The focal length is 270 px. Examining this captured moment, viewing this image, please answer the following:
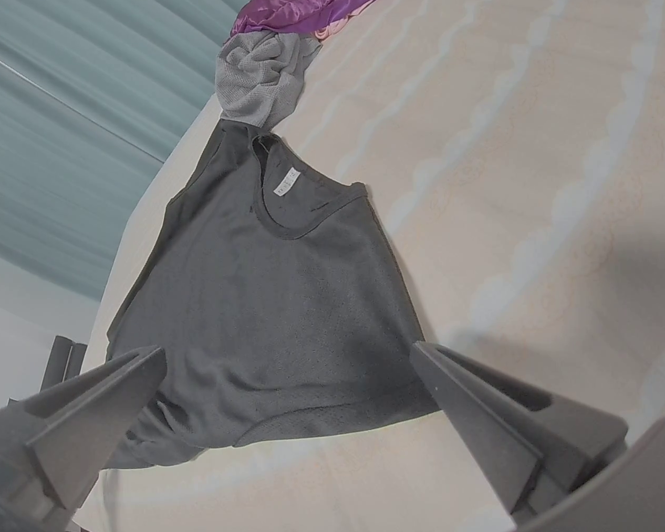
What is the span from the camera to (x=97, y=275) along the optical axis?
1.854m

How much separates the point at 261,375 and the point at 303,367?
0.039 metres

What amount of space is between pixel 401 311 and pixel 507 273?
0.181 ft

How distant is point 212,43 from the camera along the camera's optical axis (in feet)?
3.461

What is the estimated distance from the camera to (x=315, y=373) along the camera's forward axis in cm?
16.2

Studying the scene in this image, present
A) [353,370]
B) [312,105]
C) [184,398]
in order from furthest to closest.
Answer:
[312,105] → [184,398] → [353,370]

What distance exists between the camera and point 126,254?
80.3 cm

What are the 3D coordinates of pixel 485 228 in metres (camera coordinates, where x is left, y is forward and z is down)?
(-0.078, 0.132, -0.017)

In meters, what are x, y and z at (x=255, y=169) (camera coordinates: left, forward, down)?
(0.094, 0.313, -0.119)

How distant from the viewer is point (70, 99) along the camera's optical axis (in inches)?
35.26

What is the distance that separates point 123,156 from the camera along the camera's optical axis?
4.168 ft

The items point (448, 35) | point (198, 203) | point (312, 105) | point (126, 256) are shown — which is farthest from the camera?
point (126, 256)

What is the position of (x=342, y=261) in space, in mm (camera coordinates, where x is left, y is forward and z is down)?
(-7, 183, -3)

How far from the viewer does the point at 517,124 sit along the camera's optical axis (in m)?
0.132

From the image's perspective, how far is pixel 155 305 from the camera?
36.8cm

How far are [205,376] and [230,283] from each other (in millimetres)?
91

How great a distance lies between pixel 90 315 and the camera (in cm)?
193.9

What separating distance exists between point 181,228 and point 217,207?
10.6 cm

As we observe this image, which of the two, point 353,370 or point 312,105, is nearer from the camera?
point 353,370

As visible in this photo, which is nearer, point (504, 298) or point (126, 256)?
point (504, 298)

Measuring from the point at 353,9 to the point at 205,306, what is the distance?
1.593ft

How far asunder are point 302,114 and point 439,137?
7.94 inches

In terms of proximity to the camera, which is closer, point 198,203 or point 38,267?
point 198,203
